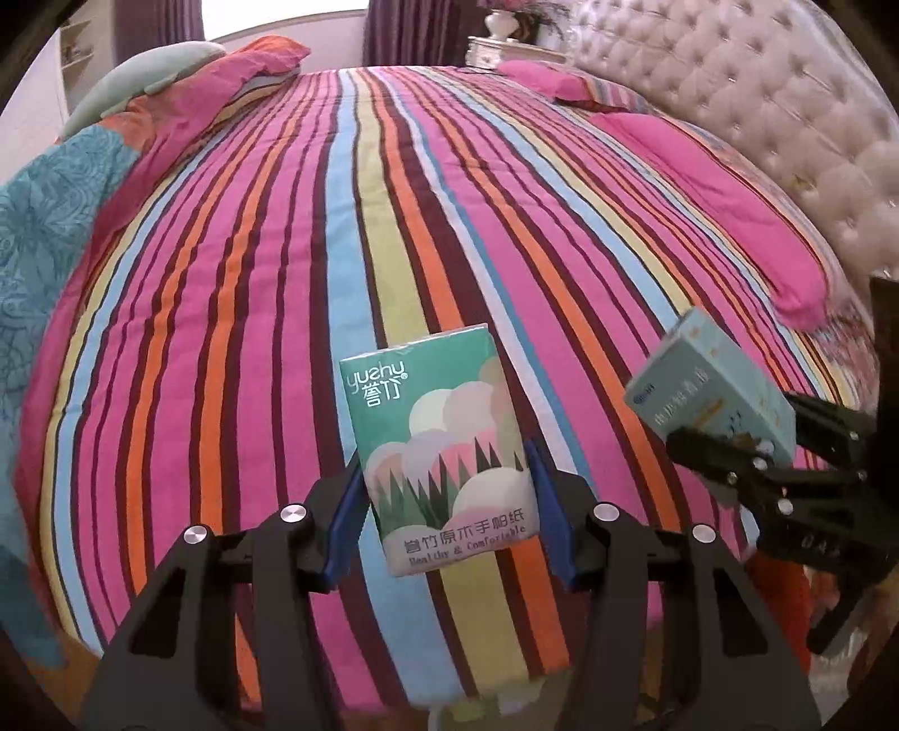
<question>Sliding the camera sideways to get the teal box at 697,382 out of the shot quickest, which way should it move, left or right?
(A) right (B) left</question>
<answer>B</answer>
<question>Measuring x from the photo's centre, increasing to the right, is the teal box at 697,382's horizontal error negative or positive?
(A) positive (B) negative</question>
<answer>A</answer>
